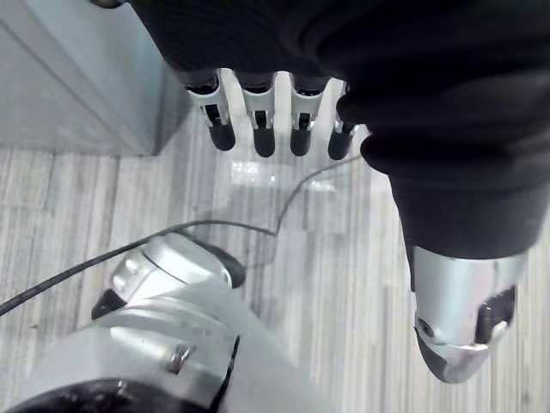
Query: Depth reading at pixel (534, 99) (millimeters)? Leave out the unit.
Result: 76
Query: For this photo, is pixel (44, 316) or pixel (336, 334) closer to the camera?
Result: pixel (44, 316)
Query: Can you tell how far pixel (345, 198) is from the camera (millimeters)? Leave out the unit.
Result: 725
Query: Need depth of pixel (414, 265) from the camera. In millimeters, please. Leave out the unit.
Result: 111
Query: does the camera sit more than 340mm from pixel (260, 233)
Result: yes
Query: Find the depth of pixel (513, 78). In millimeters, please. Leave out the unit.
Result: 74
